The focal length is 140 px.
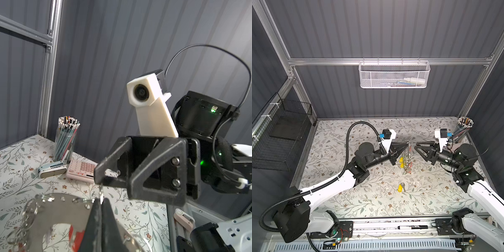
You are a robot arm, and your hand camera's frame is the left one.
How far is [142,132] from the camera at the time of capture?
0.706 ft

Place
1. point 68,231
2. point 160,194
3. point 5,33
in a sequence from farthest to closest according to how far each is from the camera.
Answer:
point 5,33
point 68,231
point 160,194

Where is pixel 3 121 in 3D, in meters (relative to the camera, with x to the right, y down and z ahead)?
(-0.519, -0.017, 0.516)

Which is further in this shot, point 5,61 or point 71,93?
point 71,93

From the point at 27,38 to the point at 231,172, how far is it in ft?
2.396

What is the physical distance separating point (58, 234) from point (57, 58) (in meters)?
0.670

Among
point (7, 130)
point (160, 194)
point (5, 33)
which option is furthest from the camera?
point (7, 130)

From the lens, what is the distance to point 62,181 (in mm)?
503

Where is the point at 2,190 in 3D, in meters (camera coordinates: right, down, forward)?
(-0.387, 0.191, 0.381)

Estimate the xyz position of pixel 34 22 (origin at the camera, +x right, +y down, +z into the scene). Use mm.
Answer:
(-371, -393, 513)

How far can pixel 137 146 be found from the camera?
0.201 metres

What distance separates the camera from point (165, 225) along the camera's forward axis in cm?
52.0

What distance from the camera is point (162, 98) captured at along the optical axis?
0.181 meters

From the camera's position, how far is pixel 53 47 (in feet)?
2.039

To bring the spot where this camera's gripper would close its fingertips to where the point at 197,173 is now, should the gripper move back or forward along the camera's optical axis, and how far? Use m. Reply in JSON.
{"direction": "forward", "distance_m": 0.087}

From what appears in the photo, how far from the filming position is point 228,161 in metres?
0.254

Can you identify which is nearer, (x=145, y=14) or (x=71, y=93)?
(x=145, y=14)

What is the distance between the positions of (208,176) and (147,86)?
176 mm

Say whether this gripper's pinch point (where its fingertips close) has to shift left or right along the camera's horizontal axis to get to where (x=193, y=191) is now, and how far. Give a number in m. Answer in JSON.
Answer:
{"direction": "right", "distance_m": 0.092}

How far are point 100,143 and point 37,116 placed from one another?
0.377 m

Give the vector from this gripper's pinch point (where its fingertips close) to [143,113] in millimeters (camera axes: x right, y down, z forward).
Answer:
(40, -67, 107)

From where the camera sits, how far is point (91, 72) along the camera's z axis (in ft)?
2.078

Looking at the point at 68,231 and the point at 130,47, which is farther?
the point at 130,47

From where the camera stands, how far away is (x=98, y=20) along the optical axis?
577 mm

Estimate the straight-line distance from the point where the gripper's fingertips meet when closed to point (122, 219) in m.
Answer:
0.448

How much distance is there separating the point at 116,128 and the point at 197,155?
520 mm

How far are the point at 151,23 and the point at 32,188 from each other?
700mm
